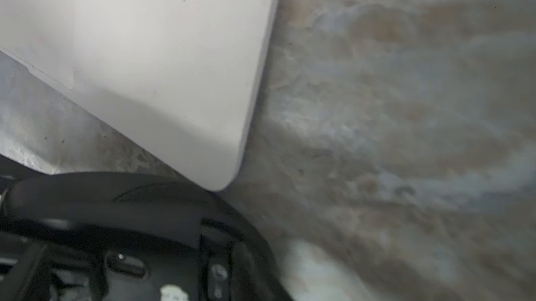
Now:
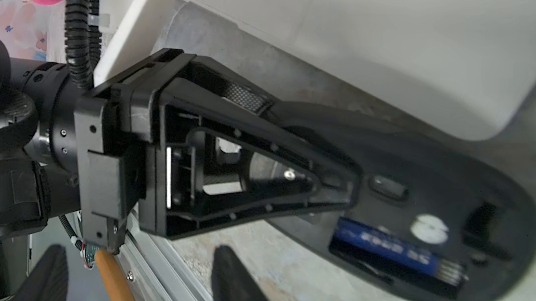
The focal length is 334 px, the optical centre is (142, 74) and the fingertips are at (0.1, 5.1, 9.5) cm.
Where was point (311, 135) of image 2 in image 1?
[40, 228]
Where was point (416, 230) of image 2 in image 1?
out of view
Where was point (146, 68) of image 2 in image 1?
out of view
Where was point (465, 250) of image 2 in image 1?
out of view
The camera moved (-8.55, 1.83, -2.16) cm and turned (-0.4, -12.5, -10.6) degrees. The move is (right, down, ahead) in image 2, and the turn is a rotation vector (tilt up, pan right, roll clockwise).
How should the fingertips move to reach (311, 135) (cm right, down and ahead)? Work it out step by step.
In image 1: (40, 228)
Lens distortion: small
Corrected for the turn = (40, 228) rotated by (0.4, 12.5, 10.6) degrees = (91, 204)
Shift in x = 91 − 311 = -220 px
Pixels from centre = 91 − 142 = -51 px
Depth = (focal length × move right − pixels from centre × move ahead) ÷ shift = (334 × (-8.55) − (-51) × (-2.16)) ÷ (-220) = (-2855.7 − 110.16) ÷ (-220) = -2965.86 ÷ (-220) = 13.5 cm
Right of the camera ≈ 6.9 cm
Down from the camera ≈ 2.3 cm
From the fingertips = (right, down, depth) − fingertips = (6.9, 2.3, 13.5) − (0.1, 5.1, 9.5) = (6.8, -2.8, 4.0) cm
Would the fingertips close on that exact spot? no
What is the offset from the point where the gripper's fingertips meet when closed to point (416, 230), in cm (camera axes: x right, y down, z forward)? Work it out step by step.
In image 1: out of view, so can't triangulate
Depth ≈ 12.1 cm
Right of the camera ≈ 10.0 cm
Down from the camera ≈ 5.3 cm
From the fingertips = (right, down, depth) − fingertips = (10.0, 5.3, 12.1) − (0.1, 5.1, 9.5) = (9.9, 0.2, 2.6) cm
Would the fingertips close on that exact spot? no
